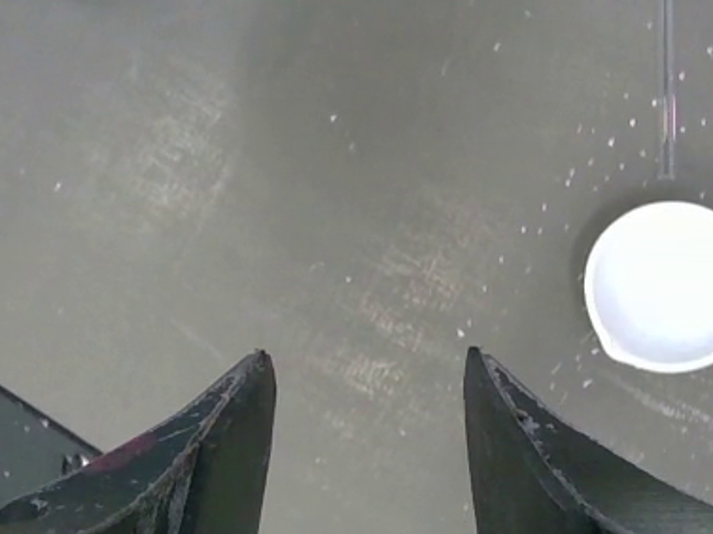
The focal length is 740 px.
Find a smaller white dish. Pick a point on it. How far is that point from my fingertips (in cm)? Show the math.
Where the fingertips would meet: pixel (369, 370), depth: about 14.9 cm
Smaller white dish: pixel (676, 283), depth: about 29.1 cm
Forward = object depth - fingertip depth = 29.1 - 14.9 = 14.2 cm
Right of the fingertips: about 11.7 cm
Down from the fingertips: about -1.5 cm
Straight-line distance = sqrt(forward^2 + right^2 + down^2) = sqrt(14.2^2 + 11.7^2 + (-1.5)^2) = 18.5 cm
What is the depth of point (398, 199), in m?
0.329
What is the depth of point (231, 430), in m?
0.103
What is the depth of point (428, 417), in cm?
32.4
